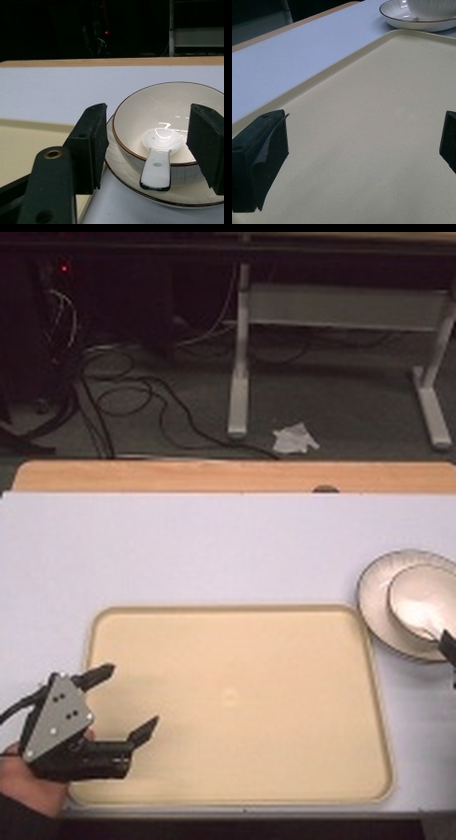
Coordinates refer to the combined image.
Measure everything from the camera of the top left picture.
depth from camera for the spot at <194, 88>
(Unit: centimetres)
21.3 centimetres.
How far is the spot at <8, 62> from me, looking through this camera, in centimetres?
70.3 centimetres.
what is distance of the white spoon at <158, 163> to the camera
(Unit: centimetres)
13.1 centimetres.
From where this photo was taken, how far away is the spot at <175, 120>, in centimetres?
22.6 centimetres.
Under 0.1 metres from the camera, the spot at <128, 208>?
No.
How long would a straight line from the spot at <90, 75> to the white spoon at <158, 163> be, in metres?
0.359 metres.
